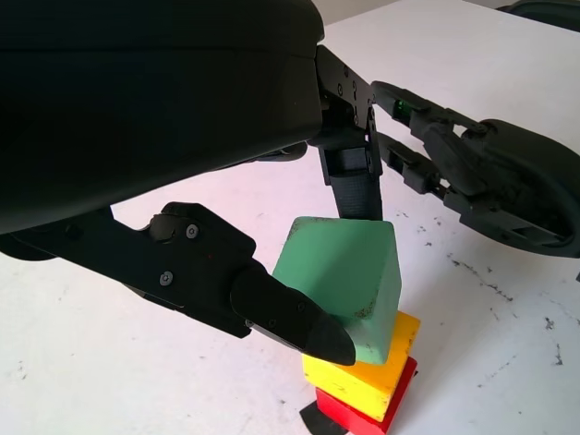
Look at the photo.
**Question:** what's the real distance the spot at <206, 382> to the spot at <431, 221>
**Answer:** 26.1 cm

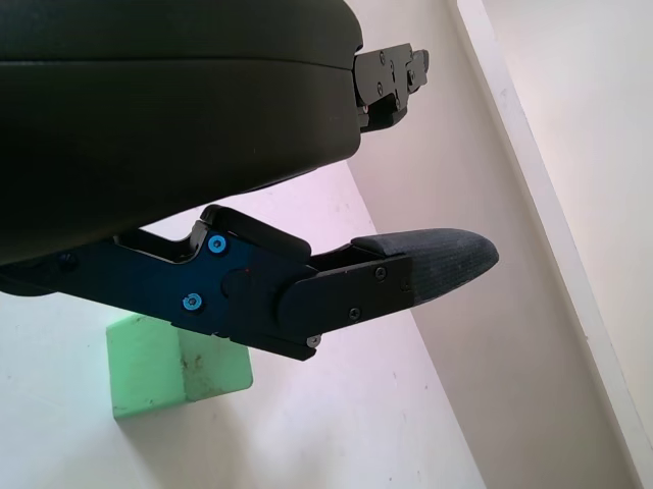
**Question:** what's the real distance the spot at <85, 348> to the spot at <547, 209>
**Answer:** 41.3 cm

